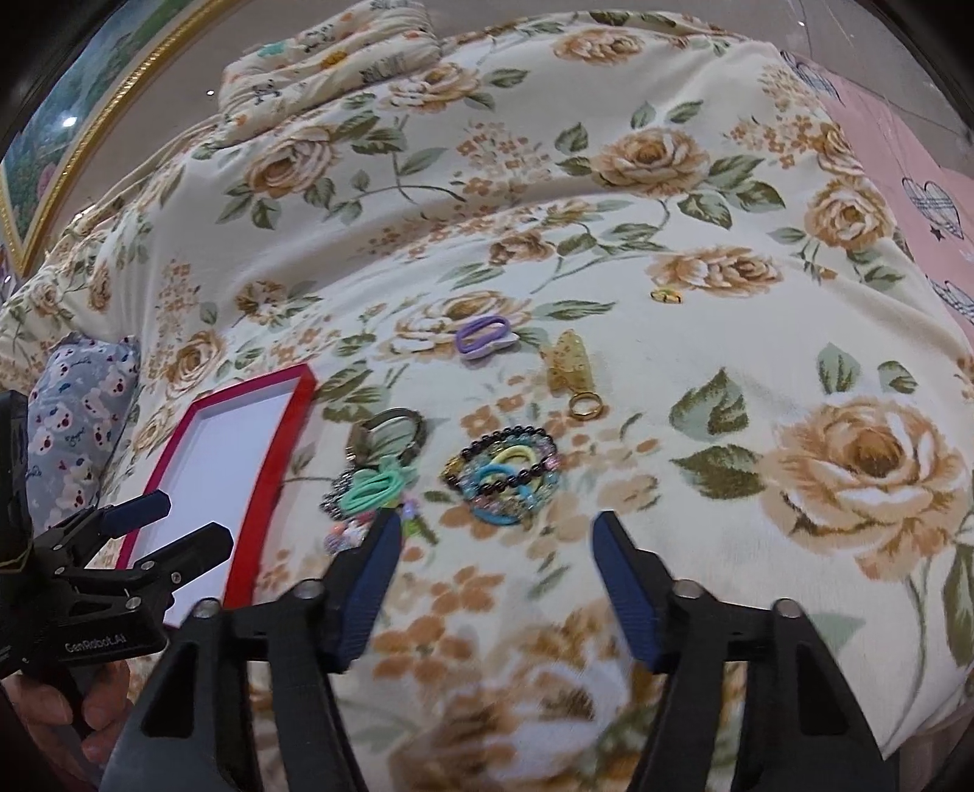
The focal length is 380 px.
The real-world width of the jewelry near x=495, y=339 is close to two inches.
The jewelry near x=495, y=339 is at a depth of twelve inches.
